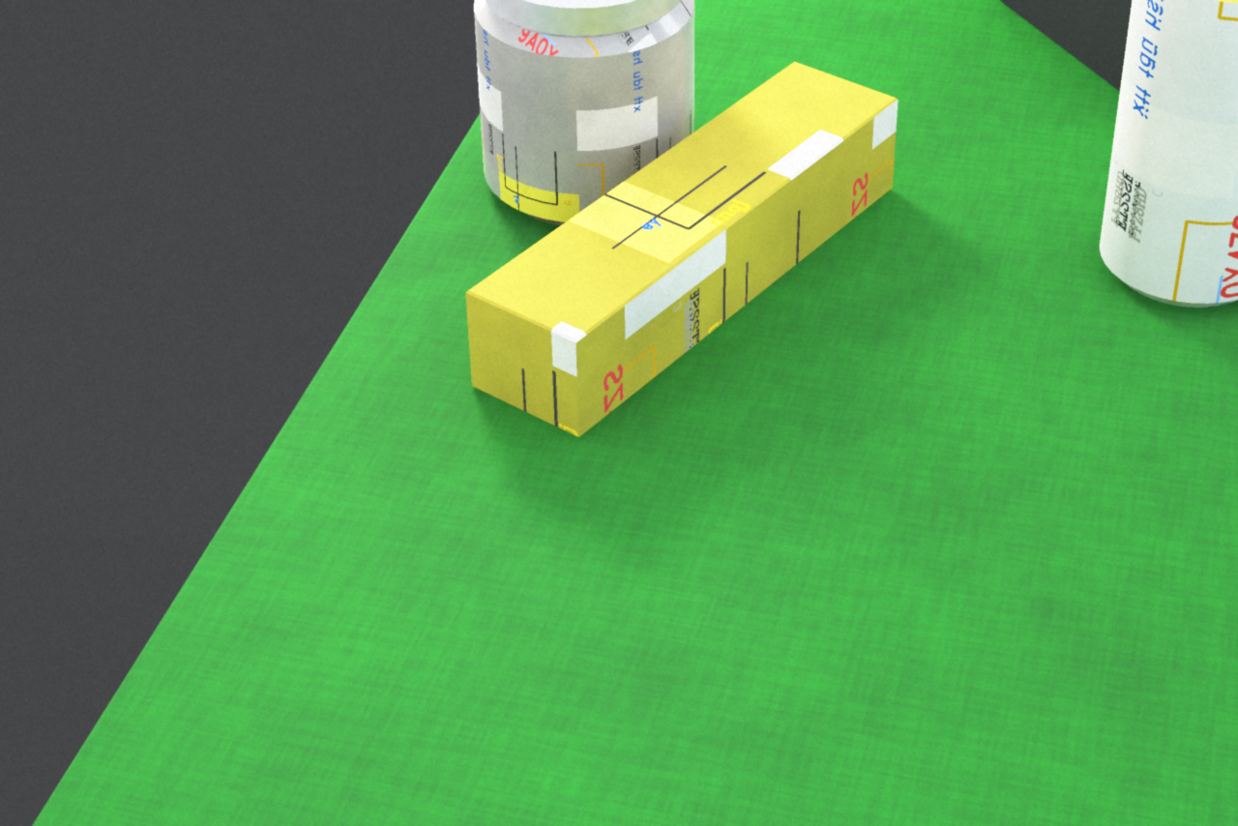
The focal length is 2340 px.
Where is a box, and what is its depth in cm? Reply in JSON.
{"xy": [679, 247], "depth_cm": 79.8}
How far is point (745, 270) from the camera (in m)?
0.829
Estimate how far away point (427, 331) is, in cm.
83.1
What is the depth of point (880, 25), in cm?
100.2
